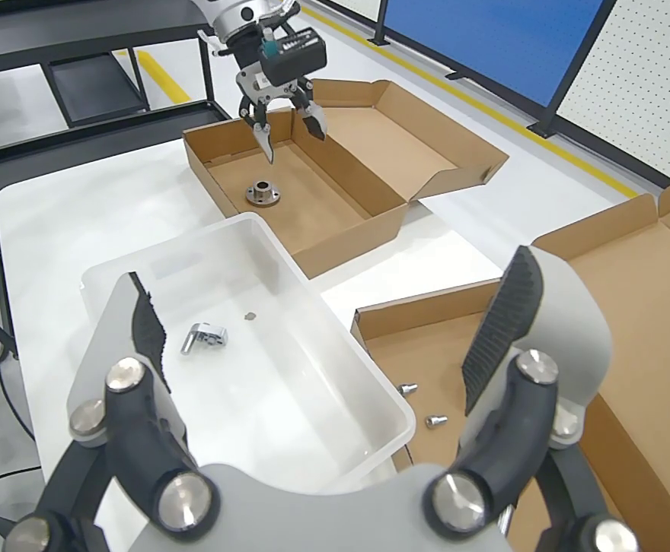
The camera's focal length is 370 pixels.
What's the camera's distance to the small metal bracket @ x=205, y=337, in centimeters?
The small metal bracket @ x=205, y=337 sits about 41.7 cm away.
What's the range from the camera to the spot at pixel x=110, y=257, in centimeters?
That's 47.6 cm.
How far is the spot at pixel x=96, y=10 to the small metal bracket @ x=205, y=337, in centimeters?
Roughly 84.7 cm in a straight line.
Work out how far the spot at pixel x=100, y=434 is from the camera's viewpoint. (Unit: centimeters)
It's 7.8 cm away.
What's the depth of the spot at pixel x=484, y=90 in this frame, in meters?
About 2.183 m from the camera.
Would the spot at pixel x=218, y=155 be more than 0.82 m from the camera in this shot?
No
